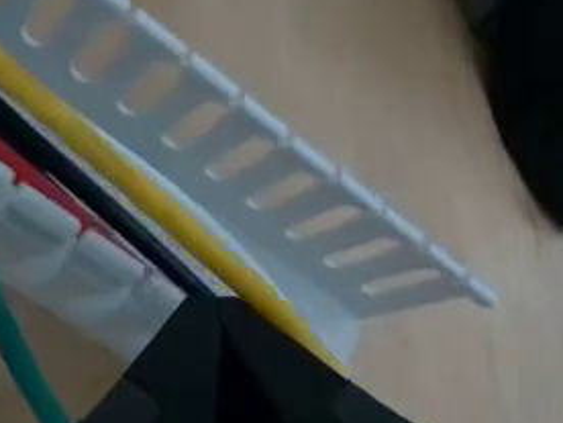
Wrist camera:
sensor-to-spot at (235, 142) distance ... 6.2 inches
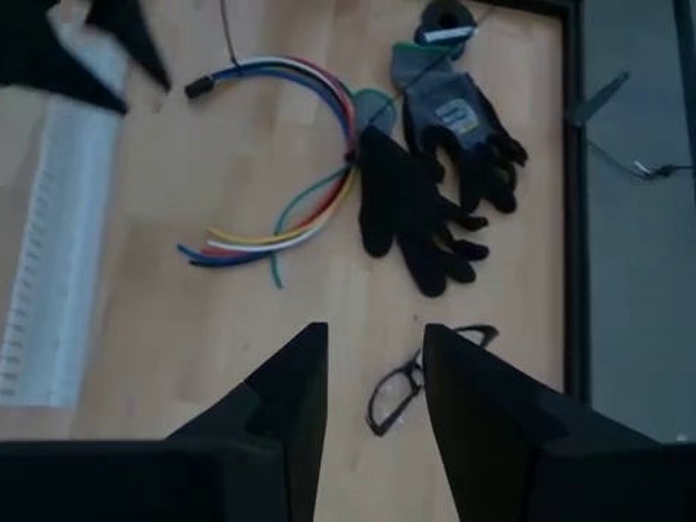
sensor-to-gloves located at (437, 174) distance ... 21.0 inches
